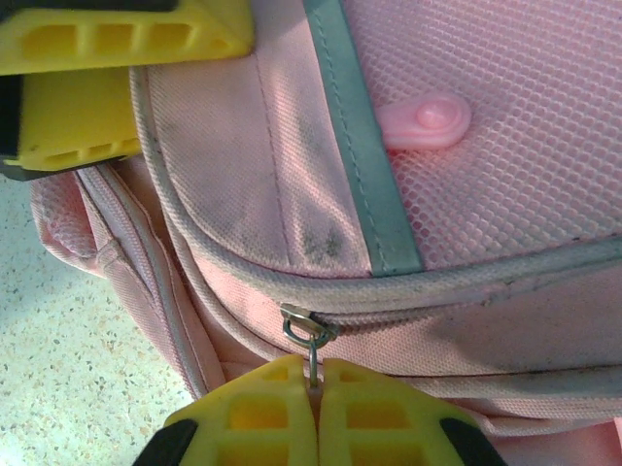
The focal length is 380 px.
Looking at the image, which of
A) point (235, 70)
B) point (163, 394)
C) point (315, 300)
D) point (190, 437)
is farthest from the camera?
point (163, 394)

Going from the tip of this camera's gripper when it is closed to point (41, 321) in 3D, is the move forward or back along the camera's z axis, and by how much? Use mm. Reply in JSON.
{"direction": "forward", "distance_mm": 132}

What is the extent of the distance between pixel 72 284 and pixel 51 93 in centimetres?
15.1

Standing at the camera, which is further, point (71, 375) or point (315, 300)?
point (71, 375)

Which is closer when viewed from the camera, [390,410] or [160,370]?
[390,410]

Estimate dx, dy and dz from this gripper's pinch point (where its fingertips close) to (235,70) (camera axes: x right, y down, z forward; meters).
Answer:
(-0.022, -0.079, 0.007)

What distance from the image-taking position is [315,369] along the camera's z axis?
0.273ft

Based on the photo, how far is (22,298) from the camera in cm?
23.2

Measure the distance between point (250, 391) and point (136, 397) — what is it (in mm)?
160

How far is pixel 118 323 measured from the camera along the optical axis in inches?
8.31

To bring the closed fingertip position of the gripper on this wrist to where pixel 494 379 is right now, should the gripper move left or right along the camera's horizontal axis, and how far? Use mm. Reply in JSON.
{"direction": "right", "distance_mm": 46}

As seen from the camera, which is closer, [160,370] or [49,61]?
[49,61]

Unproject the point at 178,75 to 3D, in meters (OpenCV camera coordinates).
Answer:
(-0.035, -0.042, 0.098)

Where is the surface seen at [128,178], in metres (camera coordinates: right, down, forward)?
(-0.070, -0.023, 0.145)

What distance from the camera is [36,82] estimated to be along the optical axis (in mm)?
107

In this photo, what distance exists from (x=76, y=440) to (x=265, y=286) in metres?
0.197

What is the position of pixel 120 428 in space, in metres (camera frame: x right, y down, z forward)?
(-0.102, 0.101, 0.199)

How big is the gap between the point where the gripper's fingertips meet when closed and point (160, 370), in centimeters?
13.8

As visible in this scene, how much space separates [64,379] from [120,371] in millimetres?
37

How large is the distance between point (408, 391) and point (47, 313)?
23.5cm

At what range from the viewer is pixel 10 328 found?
0.755 ft

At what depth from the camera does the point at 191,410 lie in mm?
67

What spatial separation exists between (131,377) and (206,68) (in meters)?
0.173

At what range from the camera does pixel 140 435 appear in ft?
0.640

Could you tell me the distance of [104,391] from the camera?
205 mm

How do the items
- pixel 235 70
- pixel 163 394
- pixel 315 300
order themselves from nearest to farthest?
pixel 315 300 → pixel 235 70 → pixel 163 394

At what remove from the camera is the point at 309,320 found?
0.092 m
